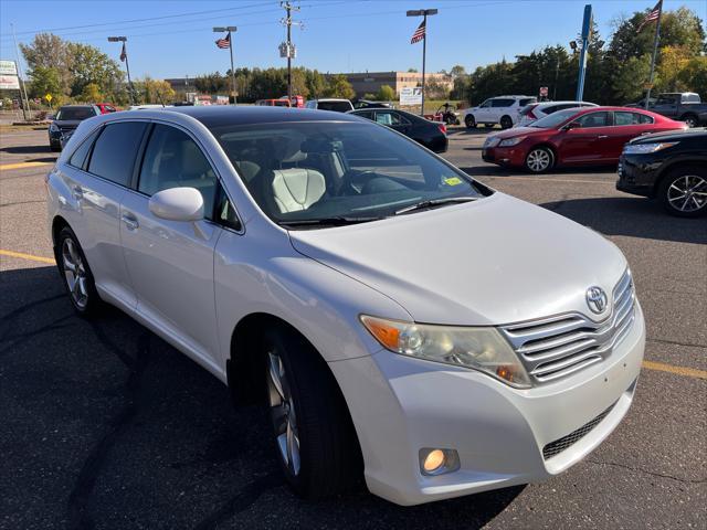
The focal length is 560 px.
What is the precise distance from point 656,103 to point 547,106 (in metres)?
14.5

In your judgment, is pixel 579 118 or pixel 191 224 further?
pixel 579 118

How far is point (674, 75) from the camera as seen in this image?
5228 centimetres

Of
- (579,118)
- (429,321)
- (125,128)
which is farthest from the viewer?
(579,118)

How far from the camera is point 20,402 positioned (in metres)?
3.28

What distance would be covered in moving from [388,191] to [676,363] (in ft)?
7.36

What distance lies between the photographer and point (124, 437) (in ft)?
9.54

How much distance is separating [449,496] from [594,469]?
3.42 ft

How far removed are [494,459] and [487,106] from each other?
3255 cm

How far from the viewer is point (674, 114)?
30.4 metres

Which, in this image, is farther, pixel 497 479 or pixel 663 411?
pixel 663 411

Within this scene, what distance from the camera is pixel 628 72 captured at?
48781 mm

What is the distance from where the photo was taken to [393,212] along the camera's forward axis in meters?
2.81

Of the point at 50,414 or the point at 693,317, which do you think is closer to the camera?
the point at 50,414

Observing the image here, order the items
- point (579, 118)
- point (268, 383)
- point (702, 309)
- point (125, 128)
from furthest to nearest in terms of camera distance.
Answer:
point (579, 118) → point (702, 309) → point (125, 128) → point (268, 383)

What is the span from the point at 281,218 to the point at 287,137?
0.85 meters

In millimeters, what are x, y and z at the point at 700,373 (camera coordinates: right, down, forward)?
(2188, 685, 3506)

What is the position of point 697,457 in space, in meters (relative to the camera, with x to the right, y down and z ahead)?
(1.67, 0.94, 2.70)

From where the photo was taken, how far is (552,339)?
6.72 ft

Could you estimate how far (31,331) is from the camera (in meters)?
4.25

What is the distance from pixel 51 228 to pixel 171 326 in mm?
2207

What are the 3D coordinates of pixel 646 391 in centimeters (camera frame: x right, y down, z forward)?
(174, 75, 330)

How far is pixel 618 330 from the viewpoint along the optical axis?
92.8 inches
